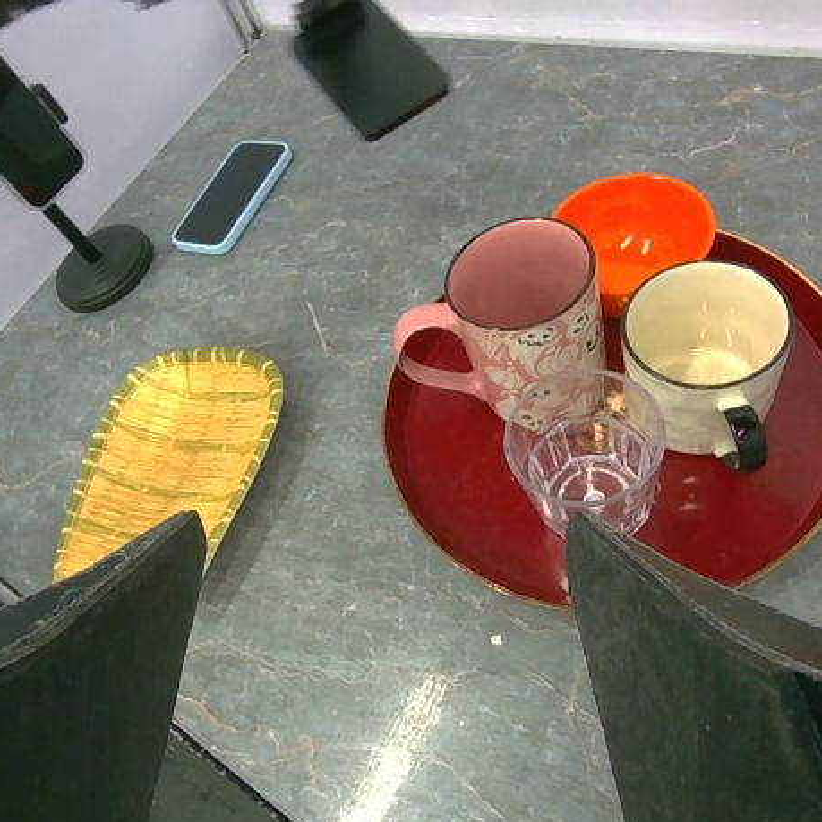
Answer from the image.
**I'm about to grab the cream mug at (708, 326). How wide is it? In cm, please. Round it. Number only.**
8

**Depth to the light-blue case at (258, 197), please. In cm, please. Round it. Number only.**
71

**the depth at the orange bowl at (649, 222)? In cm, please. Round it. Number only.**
49

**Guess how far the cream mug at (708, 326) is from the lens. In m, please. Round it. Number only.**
0.43

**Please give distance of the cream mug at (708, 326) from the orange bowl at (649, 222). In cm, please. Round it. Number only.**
11

